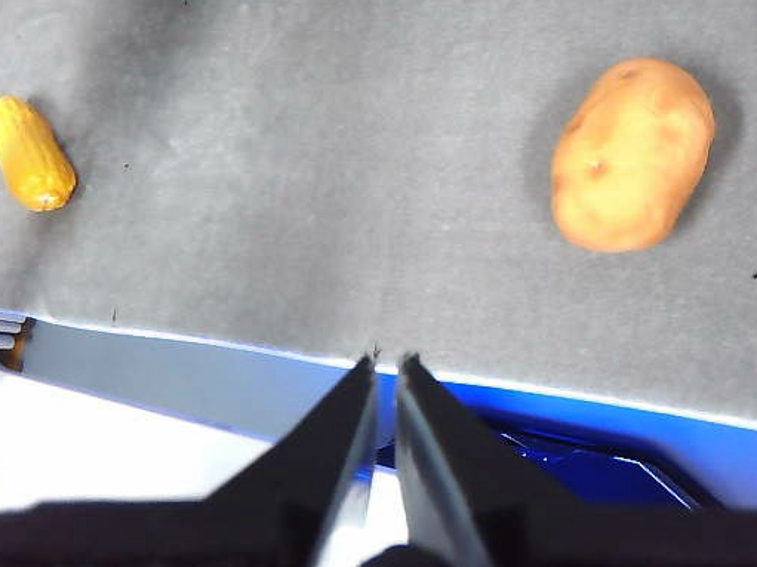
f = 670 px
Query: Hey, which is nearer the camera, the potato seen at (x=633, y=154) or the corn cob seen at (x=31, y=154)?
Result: the potato
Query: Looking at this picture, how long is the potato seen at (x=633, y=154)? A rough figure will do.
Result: 9 cm
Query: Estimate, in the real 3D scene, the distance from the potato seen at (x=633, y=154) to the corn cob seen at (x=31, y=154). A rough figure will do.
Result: 45 cm
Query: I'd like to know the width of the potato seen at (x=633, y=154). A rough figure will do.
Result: 6 cm
